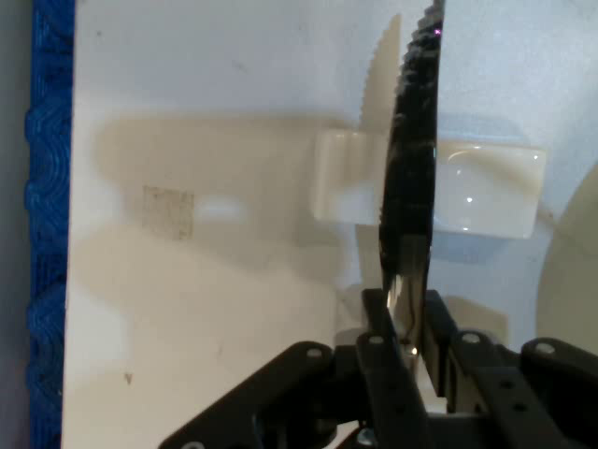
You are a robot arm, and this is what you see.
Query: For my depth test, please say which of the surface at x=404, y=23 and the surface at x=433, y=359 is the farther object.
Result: The surface at x=404, y=23
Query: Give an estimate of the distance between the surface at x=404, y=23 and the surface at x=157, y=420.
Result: About 0.179 m
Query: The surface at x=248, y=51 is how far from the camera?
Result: About 0.200 m
